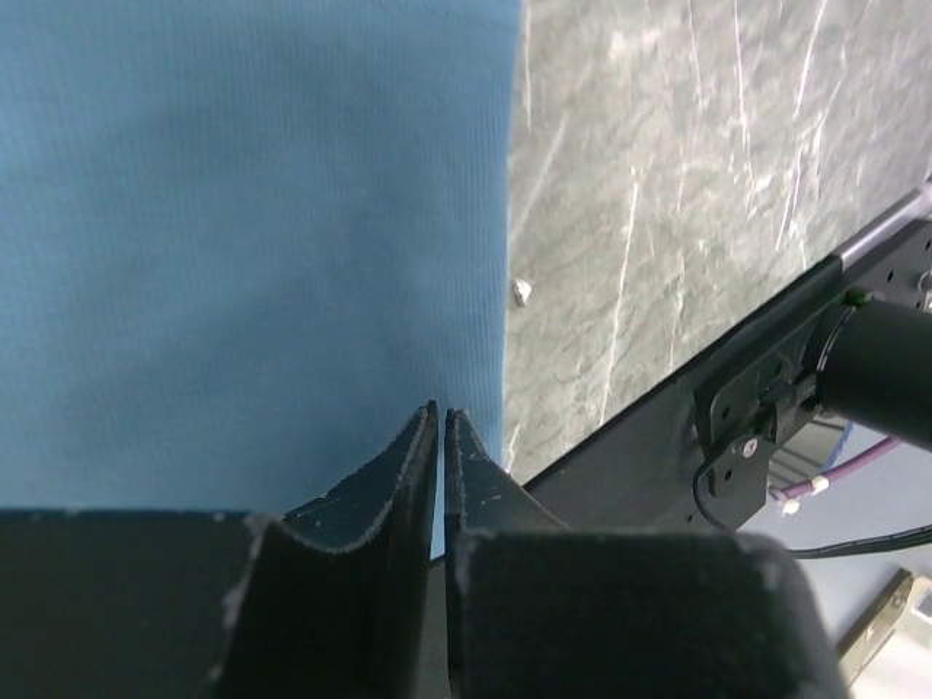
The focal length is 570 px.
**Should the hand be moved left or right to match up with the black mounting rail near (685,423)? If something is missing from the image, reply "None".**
Right.

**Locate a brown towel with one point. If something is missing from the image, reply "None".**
None

